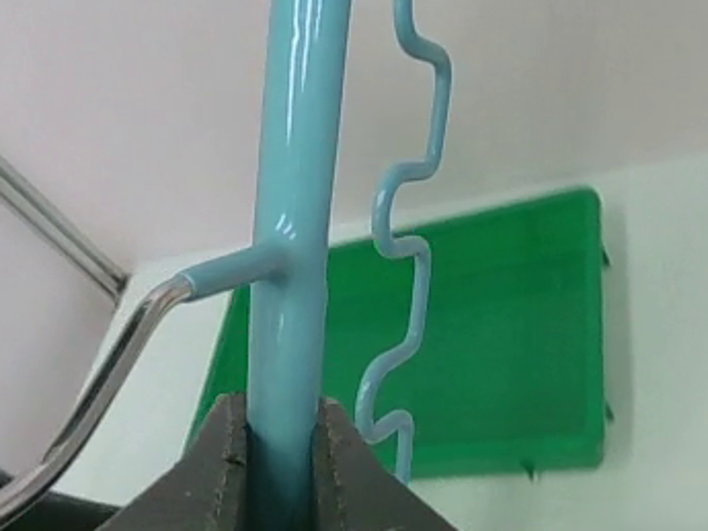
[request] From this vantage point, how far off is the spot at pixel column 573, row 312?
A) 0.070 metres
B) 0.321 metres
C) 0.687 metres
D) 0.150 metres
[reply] C)
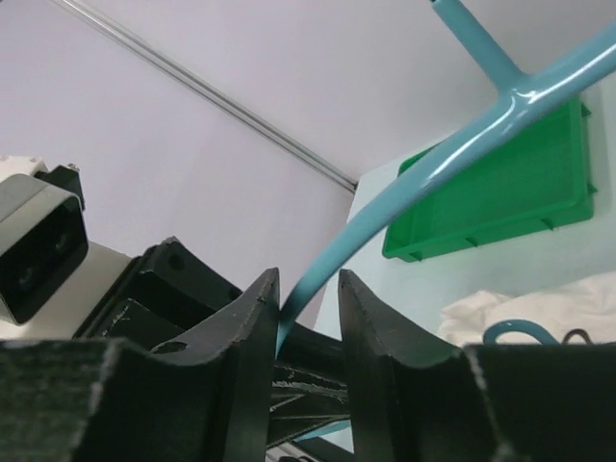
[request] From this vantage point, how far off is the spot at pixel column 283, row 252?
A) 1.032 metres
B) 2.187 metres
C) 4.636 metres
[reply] A)
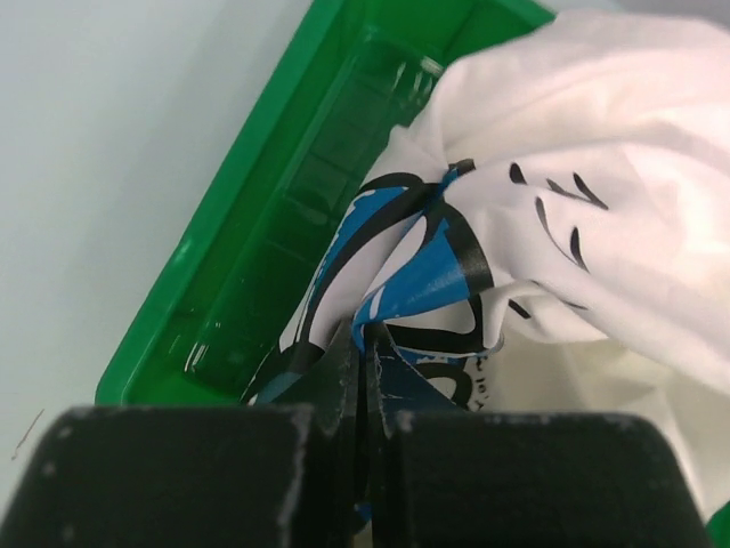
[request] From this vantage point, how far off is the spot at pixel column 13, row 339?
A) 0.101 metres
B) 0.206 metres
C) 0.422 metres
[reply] B)
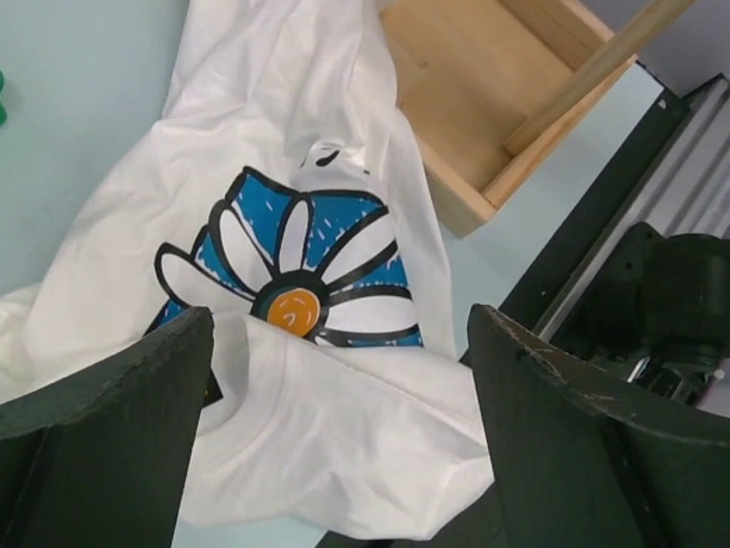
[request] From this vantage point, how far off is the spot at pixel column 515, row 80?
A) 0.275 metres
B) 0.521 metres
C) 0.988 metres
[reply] B)
